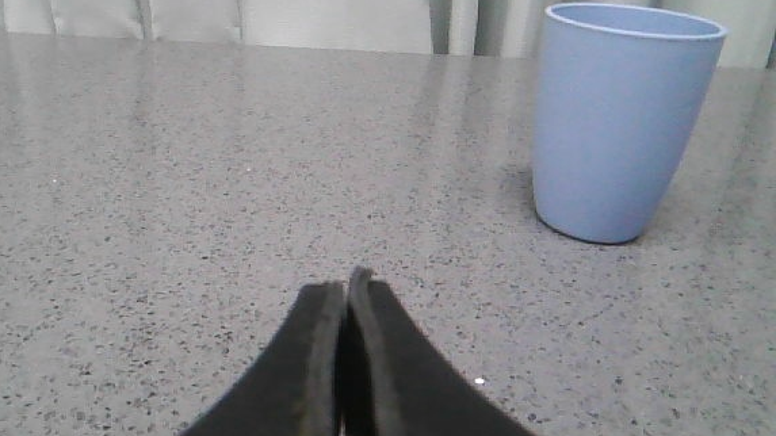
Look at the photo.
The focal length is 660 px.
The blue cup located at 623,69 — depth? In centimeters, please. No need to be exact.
28

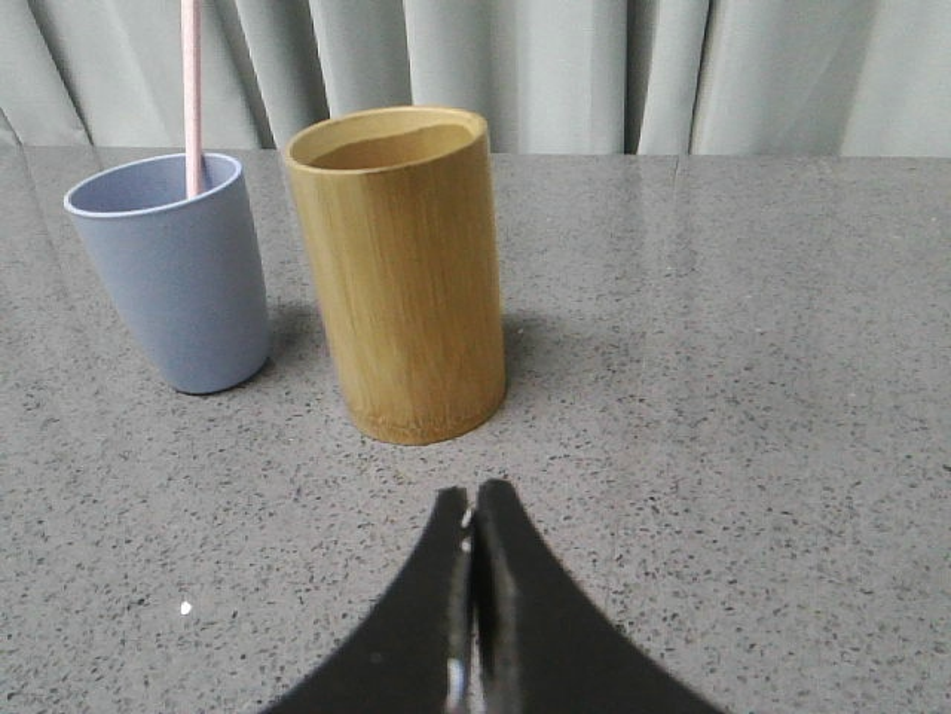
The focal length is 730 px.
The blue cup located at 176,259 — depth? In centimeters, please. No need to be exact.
32

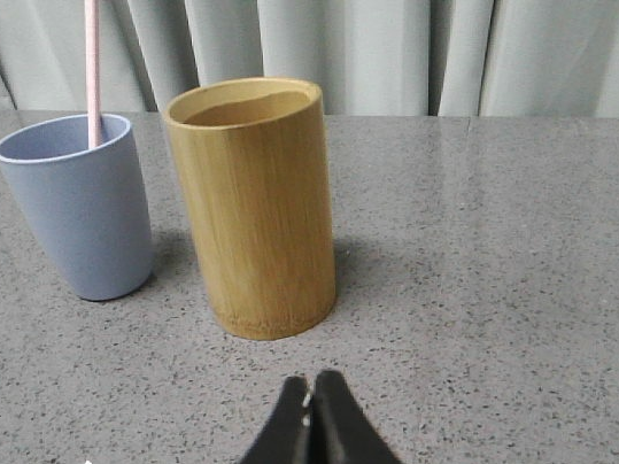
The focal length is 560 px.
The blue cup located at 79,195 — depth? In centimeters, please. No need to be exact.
32

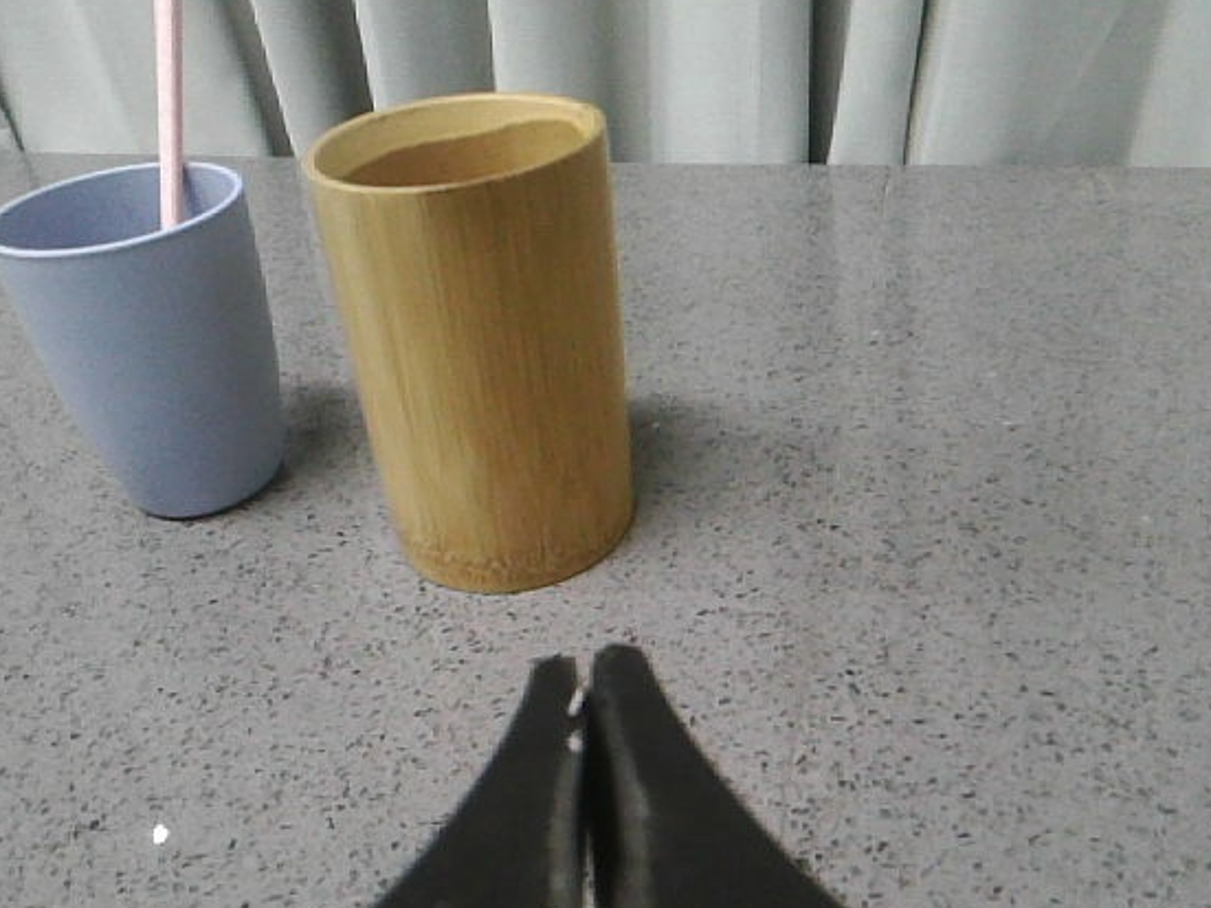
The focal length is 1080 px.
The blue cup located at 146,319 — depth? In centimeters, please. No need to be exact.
32

